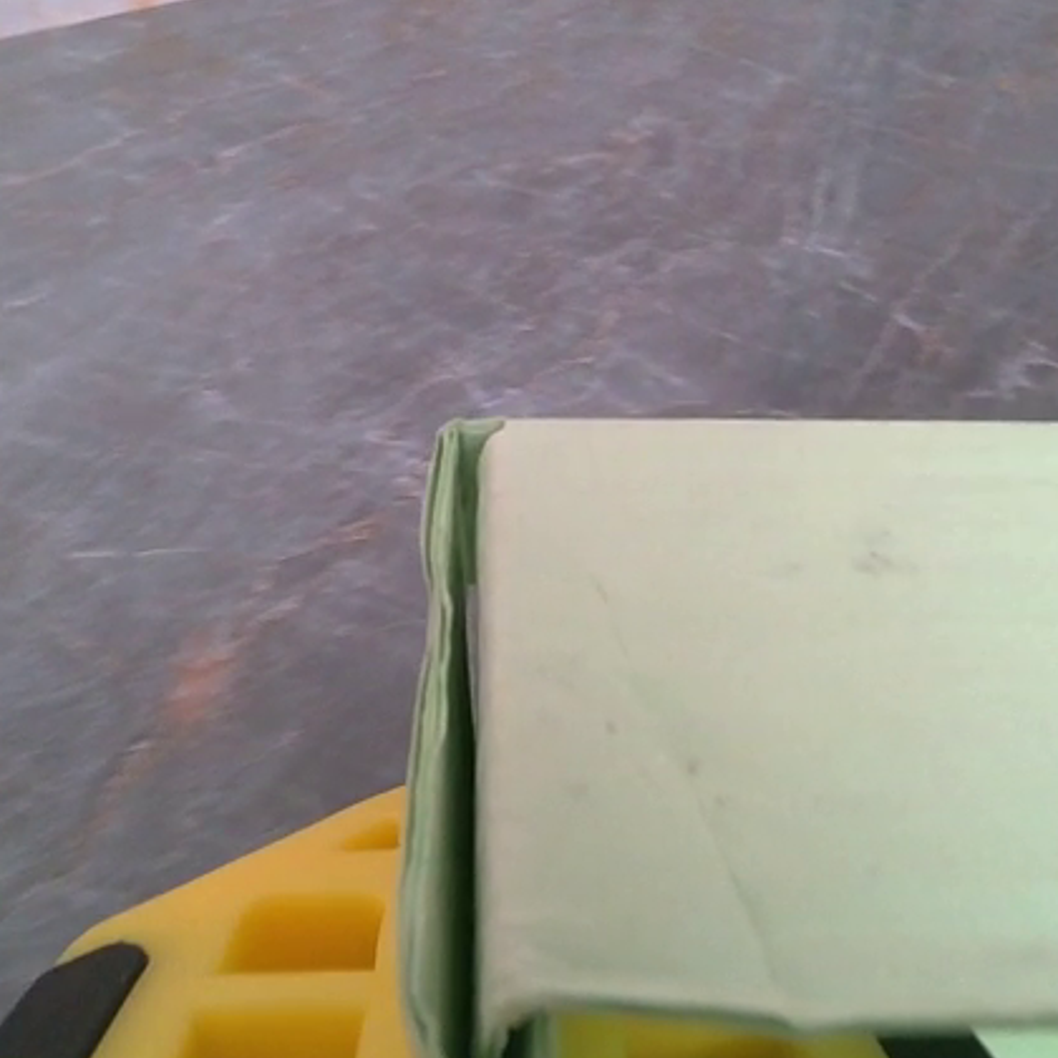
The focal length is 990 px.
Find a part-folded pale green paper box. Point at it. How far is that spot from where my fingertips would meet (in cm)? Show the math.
Where the fingertips would meet: pixel (486, 840), depth ≈ 9.4 cm
Part-folded pale green paper box: pixel (885, 729), depth ≈ 5.4 cm
Forward = object depth - fingertip depth = 5.4 - 9.4 = -4.0 cm
Right of the fingertips ≈ 2.1 cm
Down from the fingertips ≈ -2.1 cm
Distance = √(forward² + right² + down²) = √((-4.0)² + 2.1² + (-2.1)²) = 5.0 cm
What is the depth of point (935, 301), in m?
0.265
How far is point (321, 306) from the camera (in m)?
0.264
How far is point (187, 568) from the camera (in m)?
0.198
